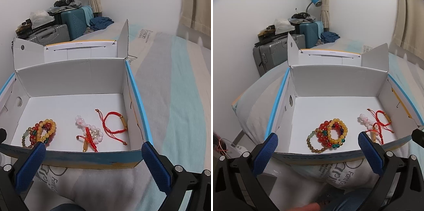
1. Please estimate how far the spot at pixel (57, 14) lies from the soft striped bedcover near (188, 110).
113.1 centimetres.
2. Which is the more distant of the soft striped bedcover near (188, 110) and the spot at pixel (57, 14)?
The spot at pixel (57, 14).
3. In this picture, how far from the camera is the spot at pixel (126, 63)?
27.1 centimetres.
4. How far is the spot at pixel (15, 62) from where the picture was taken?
28.1 centimetres.
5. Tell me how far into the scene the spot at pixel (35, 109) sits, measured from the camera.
33.2 centimetres.
